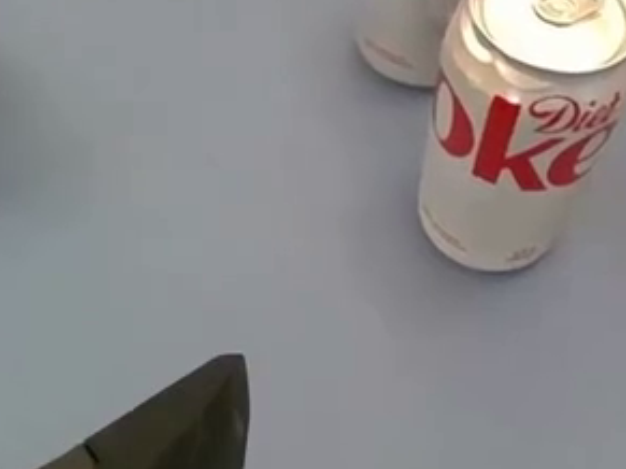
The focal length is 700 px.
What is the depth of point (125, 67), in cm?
34.1
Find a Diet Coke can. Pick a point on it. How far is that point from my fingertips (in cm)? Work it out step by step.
Where the fingertips would meet: at (485, 404), depth ≈ 10.9 cm
Diet Coke can: at (545, 33), depth ≈ 20.8 cm
Ahead = object depth - fingertip depth = 20.8 - 10.9 = 9.9 cm
Right of the fingertips ≈ 2.8 cm
Down from the fingertips ≈ -9.4 cm
Distance = √(ahead² + right² + down²) = √(9.9² + 2.8² + (-9.4)²) = 13.9 cm
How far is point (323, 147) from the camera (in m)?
0.33
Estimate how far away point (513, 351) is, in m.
0.29
